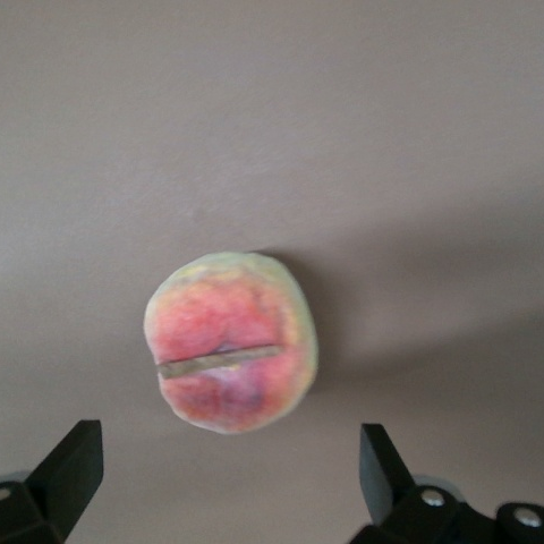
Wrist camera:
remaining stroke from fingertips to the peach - 0.6in.
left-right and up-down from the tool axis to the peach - 0.1in to the left, then 1.2in up.
